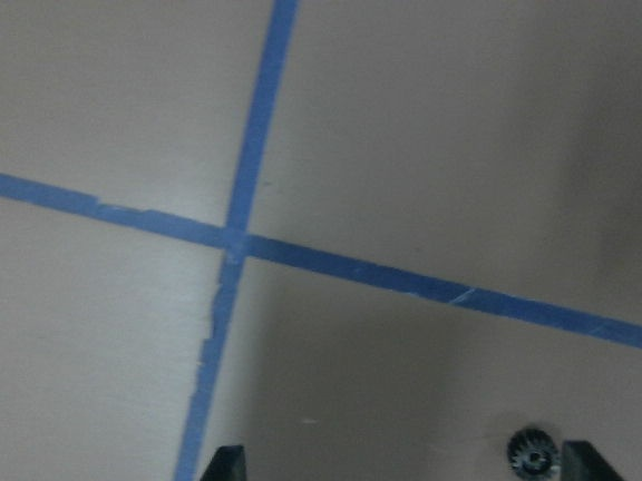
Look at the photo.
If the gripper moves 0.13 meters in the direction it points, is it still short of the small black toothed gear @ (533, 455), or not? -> no
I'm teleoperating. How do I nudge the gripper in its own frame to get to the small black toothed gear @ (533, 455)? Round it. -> It's 7 centimeters to the right, 4 centimeters down and 7 centimeters forward in the gripper's frame.
